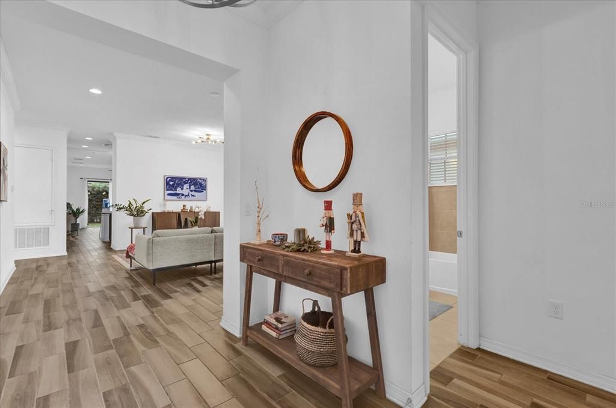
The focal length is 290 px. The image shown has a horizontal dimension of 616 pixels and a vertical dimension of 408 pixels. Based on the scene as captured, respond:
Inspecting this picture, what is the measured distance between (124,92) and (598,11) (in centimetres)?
514

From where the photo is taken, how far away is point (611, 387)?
1.77m

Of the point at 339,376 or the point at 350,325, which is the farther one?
the point at 350,325

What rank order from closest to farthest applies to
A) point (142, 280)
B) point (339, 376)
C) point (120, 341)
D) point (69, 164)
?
1. point (339, 376)
2. point (120, 341)
3. point (142, 280)
4. point (69, 164)

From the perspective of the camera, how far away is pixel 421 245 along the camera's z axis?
5.61 feet

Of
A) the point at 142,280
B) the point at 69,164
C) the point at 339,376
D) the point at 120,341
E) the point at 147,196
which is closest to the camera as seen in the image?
the point at 339,376

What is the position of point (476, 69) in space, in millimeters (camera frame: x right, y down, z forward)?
(1318, -1057, 2311)

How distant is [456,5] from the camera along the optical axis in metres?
2.10

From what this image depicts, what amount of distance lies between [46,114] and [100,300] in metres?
4.09

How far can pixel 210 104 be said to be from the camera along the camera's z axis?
4875mm

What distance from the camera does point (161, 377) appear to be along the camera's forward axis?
1949 millimetres

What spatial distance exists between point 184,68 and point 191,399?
2.50m

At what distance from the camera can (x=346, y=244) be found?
204 centimetres

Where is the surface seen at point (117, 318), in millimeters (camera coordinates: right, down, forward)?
(-1904, 1139, 2938)

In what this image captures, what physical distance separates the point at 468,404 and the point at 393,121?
1.68 meters

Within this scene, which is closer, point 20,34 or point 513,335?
point 513,335

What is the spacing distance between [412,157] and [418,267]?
64 centimetres

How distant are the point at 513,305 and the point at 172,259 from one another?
13.3ft

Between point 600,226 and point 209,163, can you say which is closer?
point 600,226

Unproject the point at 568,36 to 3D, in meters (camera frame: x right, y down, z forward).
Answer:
(1.70, -1.10, 1.93)

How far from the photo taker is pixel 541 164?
2033 mm

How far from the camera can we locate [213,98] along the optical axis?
4.63 metres

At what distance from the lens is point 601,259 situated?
5.96 ft
